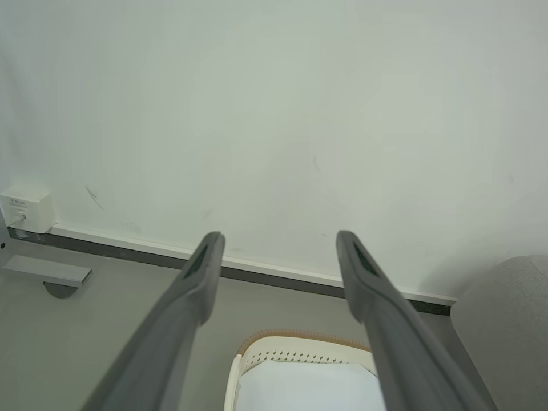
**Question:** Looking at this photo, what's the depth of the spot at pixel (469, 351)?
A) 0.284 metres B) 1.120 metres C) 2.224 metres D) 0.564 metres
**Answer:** D) 0.564 metres

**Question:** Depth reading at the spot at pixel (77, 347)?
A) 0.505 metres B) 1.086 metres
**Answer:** A) 0.505 metres

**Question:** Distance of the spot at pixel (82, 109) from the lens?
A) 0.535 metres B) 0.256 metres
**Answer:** A) 0.535 metres

